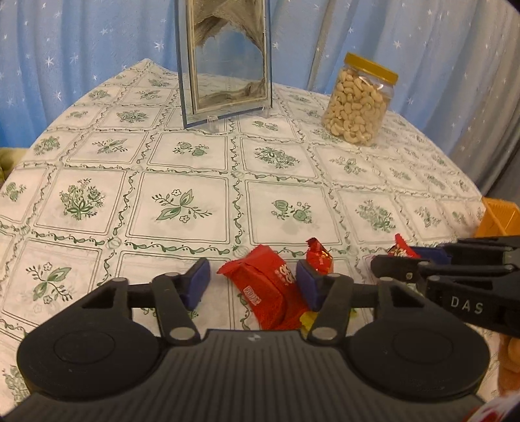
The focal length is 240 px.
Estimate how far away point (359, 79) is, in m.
0.307
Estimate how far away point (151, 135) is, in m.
0.272
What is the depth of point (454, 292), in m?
0.090
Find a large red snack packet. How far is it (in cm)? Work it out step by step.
Position in the image: (262, 276)
Edge pixels: (250, 305), (291, 272)
Apparent size = sqrt((291 - 250)^2 + (305 - 272)^2) = 53 px
Actual size: about 3.4 cm
Depth = focal length * actual size / apparent size = 240 * 3.4 / 53 = 15.4 cm
